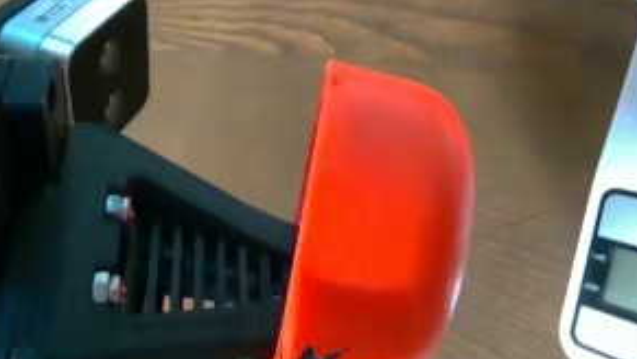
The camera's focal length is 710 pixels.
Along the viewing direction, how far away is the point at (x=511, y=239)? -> about 0.300 m
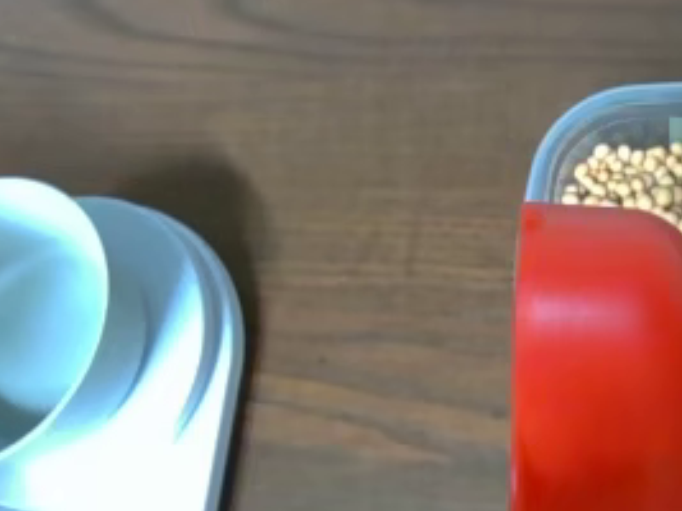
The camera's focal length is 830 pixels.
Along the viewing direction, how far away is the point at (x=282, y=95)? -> about 0.449 m
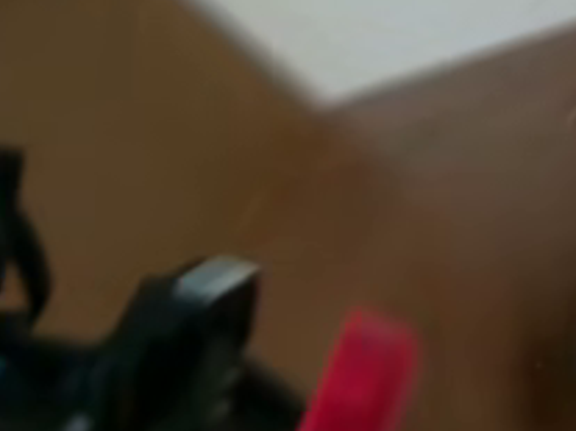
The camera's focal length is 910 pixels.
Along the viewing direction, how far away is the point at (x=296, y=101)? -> about 1.146 m
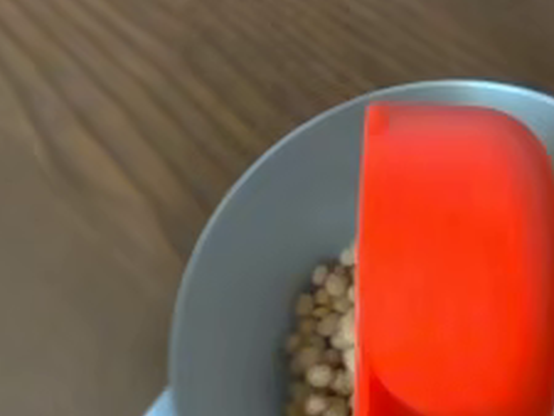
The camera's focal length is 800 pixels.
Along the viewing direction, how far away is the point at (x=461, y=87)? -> about 0.185 m
